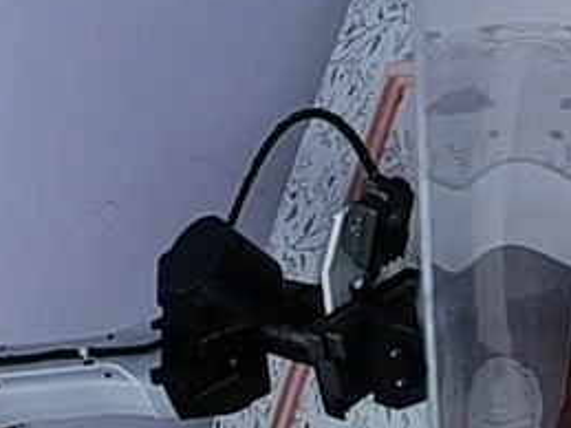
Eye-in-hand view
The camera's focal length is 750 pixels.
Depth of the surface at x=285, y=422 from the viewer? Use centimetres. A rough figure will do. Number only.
78
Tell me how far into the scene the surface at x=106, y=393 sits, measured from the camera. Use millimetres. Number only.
549
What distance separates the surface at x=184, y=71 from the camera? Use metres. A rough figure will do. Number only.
0.98
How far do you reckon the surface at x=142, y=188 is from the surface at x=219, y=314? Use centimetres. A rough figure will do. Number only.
51
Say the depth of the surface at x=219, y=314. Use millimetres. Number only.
498
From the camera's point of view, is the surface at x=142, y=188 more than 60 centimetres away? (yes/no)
yes
